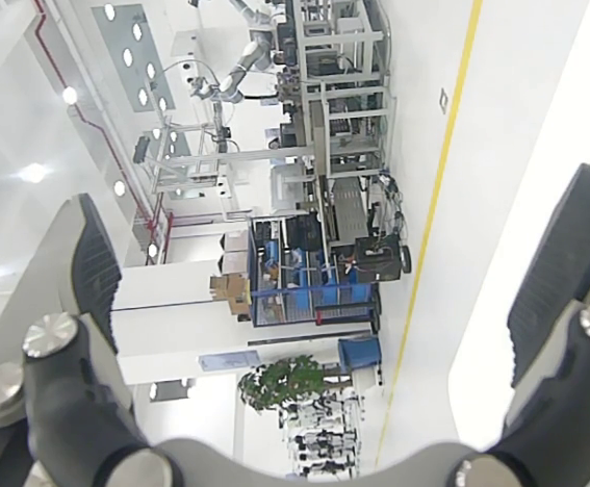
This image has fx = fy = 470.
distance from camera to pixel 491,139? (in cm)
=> 217.0 cm
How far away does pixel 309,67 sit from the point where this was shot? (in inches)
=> 164.5 in
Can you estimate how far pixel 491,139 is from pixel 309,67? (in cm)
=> 247.0 cm
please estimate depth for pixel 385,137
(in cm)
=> 456.7 cm
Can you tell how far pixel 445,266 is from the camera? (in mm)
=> 3137 mm
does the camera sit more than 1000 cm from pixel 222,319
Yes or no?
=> no
